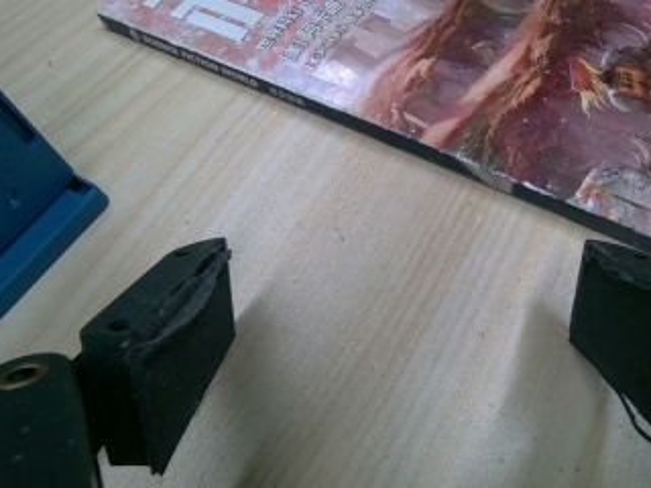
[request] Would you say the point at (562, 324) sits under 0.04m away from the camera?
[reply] No.
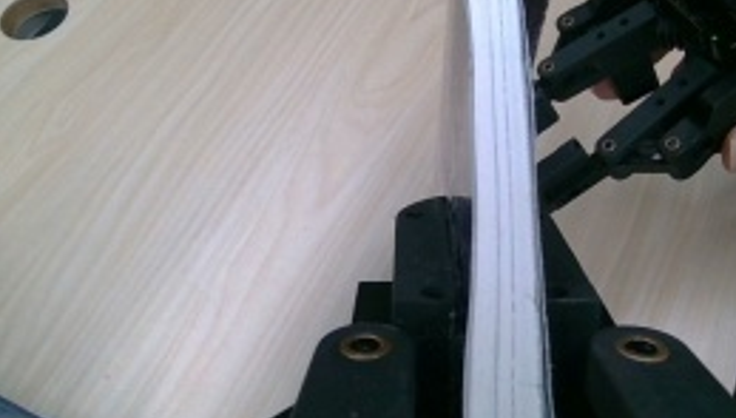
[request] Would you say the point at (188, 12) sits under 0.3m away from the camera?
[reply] No.
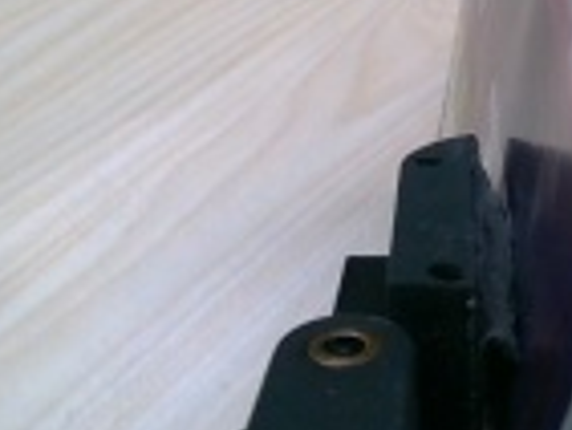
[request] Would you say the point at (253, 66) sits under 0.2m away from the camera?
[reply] No.
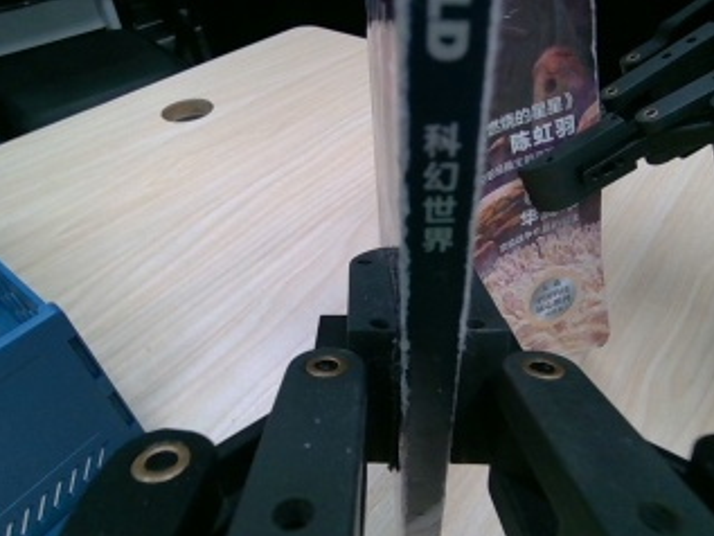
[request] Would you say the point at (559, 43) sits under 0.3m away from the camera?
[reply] Yes.
